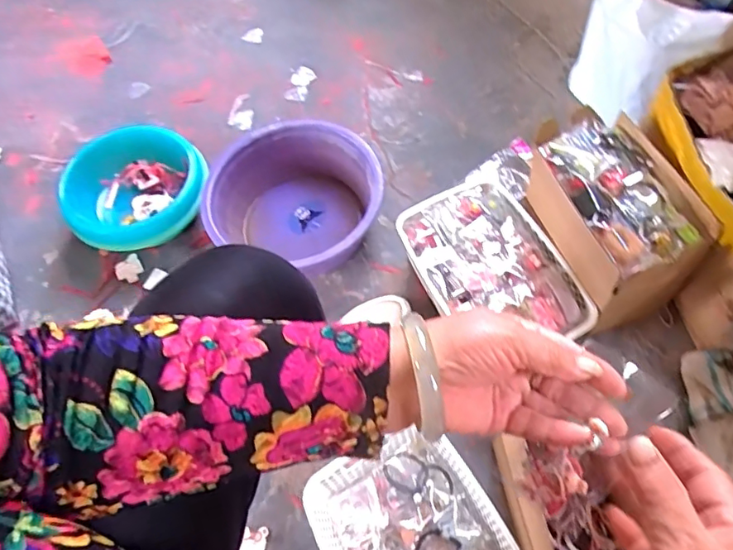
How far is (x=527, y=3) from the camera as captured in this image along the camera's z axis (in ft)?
3.932

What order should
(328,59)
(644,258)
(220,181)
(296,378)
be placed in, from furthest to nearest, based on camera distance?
(328,59) → (220,181) → (644,258) → (296,378)

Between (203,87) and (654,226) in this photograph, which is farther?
(203,87)

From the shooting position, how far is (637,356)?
2.711 ft

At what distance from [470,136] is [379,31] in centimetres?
31.8

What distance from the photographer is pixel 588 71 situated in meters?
0.987

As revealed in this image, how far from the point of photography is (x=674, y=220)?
0.650 meters

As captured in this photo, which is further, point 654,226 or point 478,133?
point 478,133

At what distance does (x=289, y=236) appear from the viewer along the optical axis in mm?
953

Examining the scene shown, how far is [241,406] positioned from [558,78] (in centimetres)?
106.1

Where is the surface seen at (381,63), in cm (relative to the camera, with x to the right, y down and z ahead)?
(3.3, -44.7, 111.1)

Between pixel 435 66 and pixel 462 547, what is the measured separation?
0.890m

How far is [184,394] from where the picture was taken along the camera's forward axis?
298 millimetres

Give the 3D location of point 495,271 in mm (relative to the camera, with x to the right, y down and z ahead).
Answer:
(191, -5, 778)

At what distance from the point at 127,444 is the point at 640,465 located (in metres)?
0.265

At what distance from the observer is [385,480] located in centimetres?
71.4

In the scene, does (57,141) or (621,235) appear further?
(57,141)

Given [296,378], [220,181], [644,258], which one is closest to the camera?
[296,378]

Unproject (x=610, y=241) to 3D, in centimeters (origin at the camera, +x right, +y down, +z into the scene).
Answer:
(31.2, -4.4, 66.4)

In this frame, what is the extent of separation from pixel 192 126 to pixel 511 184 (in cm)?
65.7

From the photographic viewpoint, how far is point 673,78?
28.01 inches

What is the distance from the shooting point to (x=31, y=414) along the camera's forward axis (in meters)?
0.281

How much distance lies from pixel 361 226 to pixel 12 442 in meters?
0.593
